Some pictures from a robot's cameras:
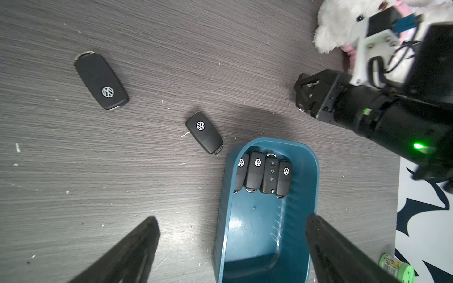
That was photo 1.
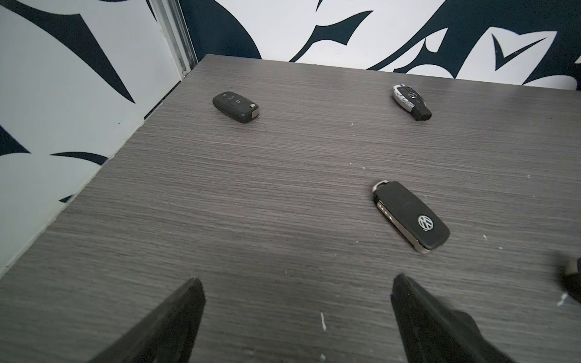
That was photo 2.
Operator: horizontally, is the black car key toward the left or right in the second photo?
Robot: Right.
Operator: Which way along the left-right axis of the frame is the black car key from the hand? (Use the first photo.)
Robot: Left.
